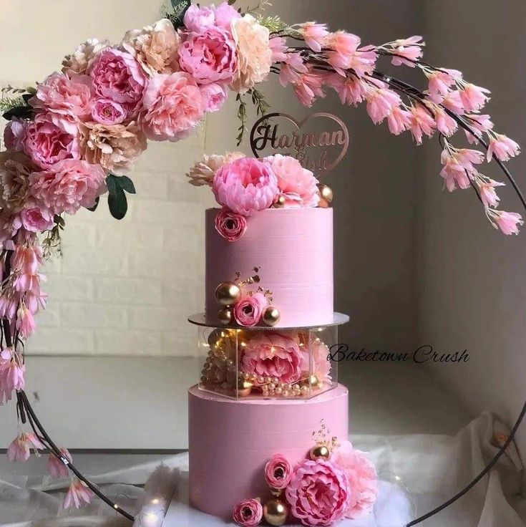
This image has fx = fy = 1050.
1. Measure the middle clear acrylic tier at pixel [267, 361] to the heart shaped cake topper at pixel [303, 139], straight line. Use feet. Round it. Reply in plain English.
~1 ft
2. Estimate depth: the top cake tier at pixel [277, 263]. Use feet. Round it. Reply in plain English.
Somewhere near 4 ft.
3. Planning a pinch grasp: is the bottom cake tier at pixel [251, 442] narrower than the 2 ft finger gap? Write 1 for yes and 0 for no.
1
